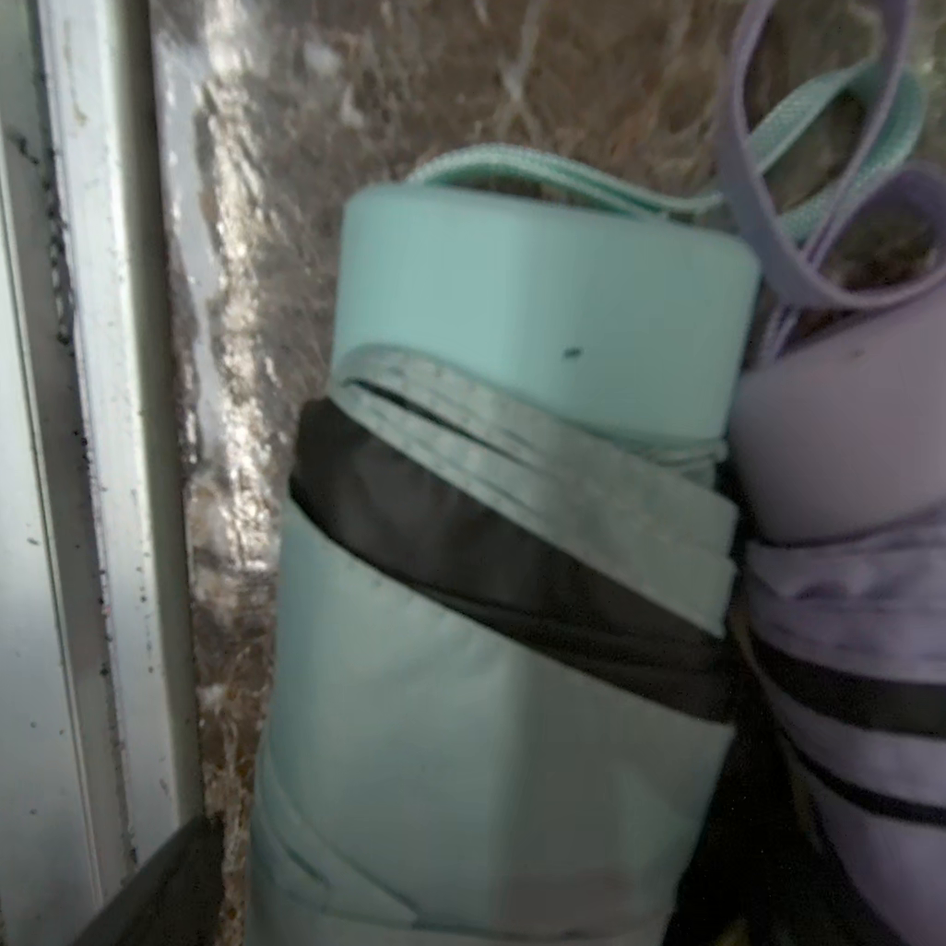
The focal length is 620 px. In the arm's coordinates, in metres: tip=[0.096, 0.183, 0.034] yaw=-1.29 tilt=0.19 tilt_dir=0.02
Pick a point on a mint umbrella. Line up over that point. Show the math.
Mint umbrella: pixel (528, 616)
Going straight down, the gripper lands at: (483, 860)
Error right in the image ≈ 0.003 m
Error up in the image ≈ 0.044 m
Image right, in the arm's axes = (cos(yaw), sin(yaw)) = (cos(-1.29), sin(-1.29)) = (0.277, -0.961)
Image up, in the arm's axes = (-sin(yaw), cos(yaw)) = (0.961, 0.277)
Move = error right · image right + error up · image up = 0.003 · (0.277, -0.961) + 0.044 · (0.961, 0.277) = (0.043, 0.009) m
Goal = tip + move = (0.096, 0.183) + (0.043, 0.009) = (0.139, 0.192) m
Length of the move = √(0.043² + 0.009²) = 0.044 m
Lined up before moving (within 0.02 m)? 0.044 ≥ 0.02, so no
